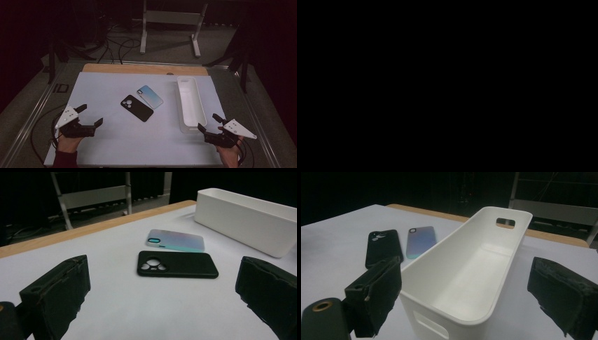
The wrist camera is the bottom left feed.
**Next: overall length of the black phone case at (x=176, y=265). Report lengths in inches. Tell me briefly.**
Around 6.4 in long.

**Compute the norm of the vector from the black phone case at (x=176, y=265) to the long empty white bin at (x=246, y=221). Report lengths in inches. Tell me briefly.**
I get 8.7 in.

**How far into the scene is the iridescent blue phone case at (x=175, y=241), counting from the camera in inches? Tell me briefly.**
It's roughly 15.3 in from the lens.

